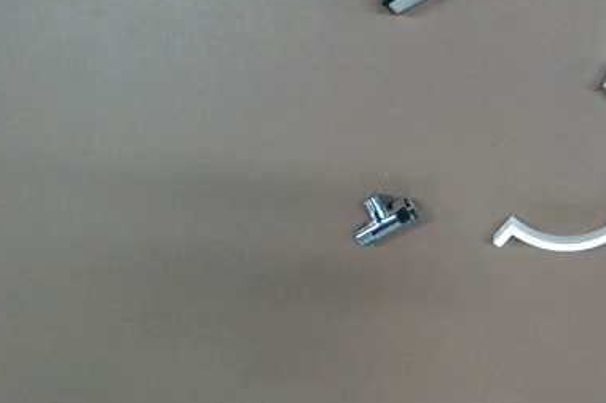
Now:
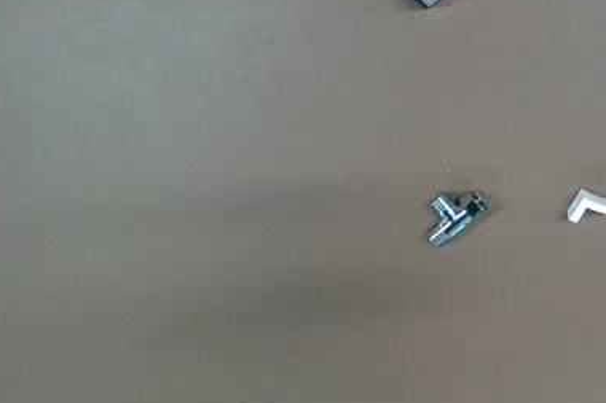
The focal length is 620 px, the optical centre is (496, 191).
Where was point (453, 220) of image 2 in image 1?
[382, 222]
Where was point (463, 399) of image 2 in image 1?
[361, 400]
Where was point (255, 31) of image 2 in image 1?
[225, 3]
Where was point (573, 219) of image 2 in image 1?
[497, 243]
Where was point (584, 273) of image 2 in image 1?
[500, 298]
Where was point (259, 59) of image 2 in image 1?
[223, 31]
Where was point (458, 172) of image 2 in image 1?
[396, 178]
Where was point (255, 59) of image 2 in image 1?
[220, 31]
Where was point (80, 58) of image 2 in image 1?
out of view
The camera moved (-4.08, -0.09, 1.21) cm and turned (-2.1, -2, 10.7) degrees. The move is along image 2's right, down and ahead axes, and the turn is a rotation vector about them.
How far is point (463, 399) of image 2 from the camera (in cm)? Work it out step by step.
In image 1: (361, 400)
Lens distortion: small
Corrected for the turn = (361, 400) rotated by (2.1, 2, -10.7) degrees = (423, 393)
Parallax in x = 423 - 463 = -40 px
Pixels from centre = 423 - 496 = -73 px
Depth = (focal length * move right - pixels from centre * move ahead) / parallax = (620 * (-4.08) - (-73) * 1.21) / (-40) = (-2529.6 - (-88.33)) / (-40) = -2441.27 / (-40) = 61.0 cm
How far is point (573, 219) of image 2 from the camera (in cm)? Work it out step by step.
In image 1: (497, 243)
Lens distortion: small
Corrected for the turn = (497, 243) rotated by (2.1, 2, -10.7) degrees = (526, 217)
Parallax in x = 526 - 573 = -47 px
Pixels from centre = 526 - 496 = 30 px
Depth = (focal length * move right - pixels from centre * move ahead) / parallax = (620 * (-4.08) - 30 * 1.21) / (-47) = (-2529.6 - 36.3) / (-47) = -2565.9 / (-47) = 54.6 cm
